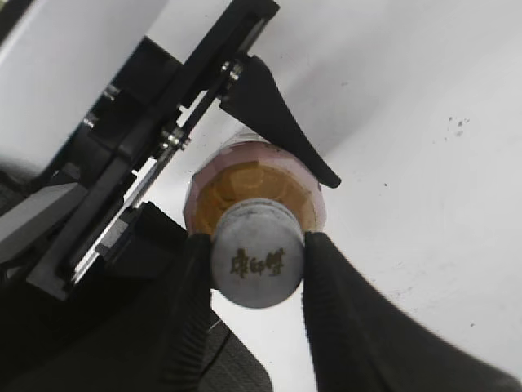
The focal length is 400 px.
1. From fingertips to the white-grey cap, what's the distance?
0.5 centimetres
